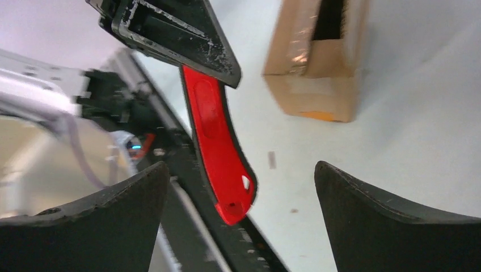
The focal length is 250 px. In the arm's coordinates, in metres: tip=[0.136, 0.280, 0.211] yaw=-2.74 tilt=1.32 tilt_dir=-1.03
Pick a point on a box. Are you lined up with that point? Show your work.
Box: at (311, 73)
Spot straight below the gripper: (318, 204)
Gap right in the image ≈ 0.034 m (measured in the arm's xy plane; from this camera angle, the point appears left of the landing spot)
Gap up in the image ≈ 0.114 m
Image right, in the arm's axes = (cos(yaw), sin(yaw)) = (cos(-2.74), sin(-2.74)) = (-0.920, -0.391)
Image up, in the arm's axes = (-sin(yaw), cos(yaw)) = (0.391, -0.920)
Move = gap right × image right + gap up × image up = 0.034 × (-0.920, -0.391) + 0.114 × (0.391, -0.920) = (0.013, -0.118) m
Goal = tip + move = (0.136, 0.280) + (0.013, -0.118) = (0.149, 0.162) m
Distance to move = √(0.013² + (-0.118)²) = 0.119 m
Lined up (within 0.02 m)? 0.119 ≥ 0.02, so no
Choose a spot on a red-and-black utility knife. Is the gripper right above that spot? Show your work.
Red-and-black utility knife: at (169, 28)
Spot straight below the gripper: (318, 204)
Gap right in the image ≈ -0.030 m
Gap up in the image ≈ 0.086 m
Image right, in the arm's axes = (cos(yaw), sin(yaw)) = (cos(-2.74), sin(-2.74)) = (-0.920, -0.391)
Image up, in the arm's axes = (-sin(yaw), cos(yaw)) = (0.391, -0.920)
Move = gap right × image right + gap up × image up = -0.030 × (-0.920, -0.391) + 0.086 × (0.391, -0.920) = (0.061, -0.067) m
Goal = tip + move = (0.136, 0.280) + (0.061, -0.067) = (0.197, 0.213) m
Distance to move = √(0.061² + (-0.067)²) = 0.091 m
Lined up (within 0.02 m)? 0.091 ≥ 0.02, so no
